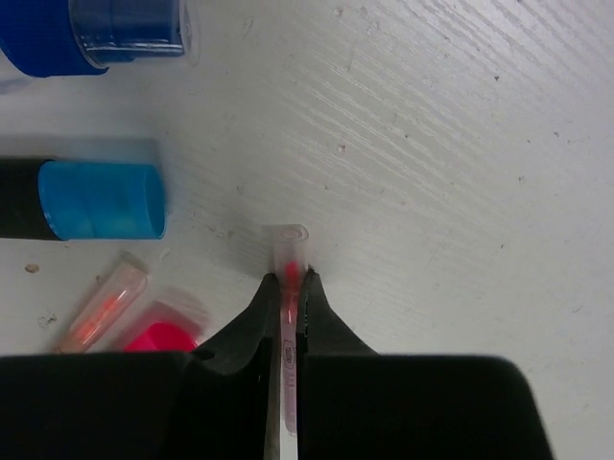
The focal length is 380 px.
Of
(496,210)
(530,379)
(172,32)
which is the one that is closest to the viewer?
(172,32)

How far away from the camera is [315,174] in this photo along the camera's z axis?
5.02 inches

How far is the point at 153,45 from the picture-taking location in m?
0.087

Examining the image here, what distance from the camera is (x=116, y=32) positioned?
85 mm

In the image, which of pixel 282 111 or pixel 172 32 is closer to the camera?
pixel 172 32

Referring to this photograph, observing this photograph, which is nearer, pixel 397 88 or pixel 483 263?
pixel 397 88

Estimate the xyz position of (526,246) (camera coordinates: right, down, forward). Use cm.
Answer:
(8.4, 0.5, 14.5)

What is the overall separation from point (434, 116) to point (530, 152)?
0.120 ft

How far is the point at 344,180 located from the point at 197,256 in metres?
0.062

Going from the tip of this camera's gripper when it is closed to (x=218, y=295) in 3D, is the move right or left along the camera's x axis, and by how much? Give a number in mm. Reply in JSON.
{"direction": "left", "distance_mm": 31}

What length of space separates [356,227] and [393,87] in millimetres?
49

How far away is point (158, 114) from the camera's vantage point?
116mm

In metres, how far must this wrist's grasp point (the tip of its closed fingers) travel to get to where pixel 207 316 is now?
0.042

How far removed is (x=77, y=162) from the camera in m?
0.116

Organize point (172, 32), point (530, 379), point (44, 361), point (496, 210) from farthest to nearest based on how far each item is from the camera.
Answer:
point (530, 379), point (496, 210), point (172, 32), point (44, 361)

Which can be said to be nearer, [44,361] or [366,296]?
[44,361]

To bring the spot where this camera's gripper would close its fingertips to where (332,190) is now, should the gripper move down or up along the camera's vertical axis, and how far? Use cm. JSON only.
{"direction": "up", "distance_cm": 3.4}

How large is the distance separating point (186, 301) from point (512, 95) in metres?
0.138

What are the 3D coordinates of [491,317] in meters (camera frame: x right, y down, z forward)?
(0.080, 0.037, 0.164)

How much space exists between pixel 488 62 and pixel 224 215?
9.7cm

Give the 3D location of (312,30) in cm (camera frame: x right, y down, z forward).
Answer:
(0.1, -5.7, 10.5)

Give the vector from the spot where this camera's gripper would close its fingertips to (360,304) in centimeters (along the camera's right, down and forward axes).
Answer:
(2.7, 1.1, 0.9)

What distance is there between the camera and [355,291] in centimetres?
15.5

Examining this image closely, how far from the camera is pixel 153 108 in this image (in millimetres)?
115

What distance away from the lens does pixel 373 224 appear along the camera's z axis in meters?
0.138

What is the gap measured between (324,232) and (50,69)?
0.092 m

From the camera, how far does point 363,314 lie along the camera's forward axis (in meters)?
0.161
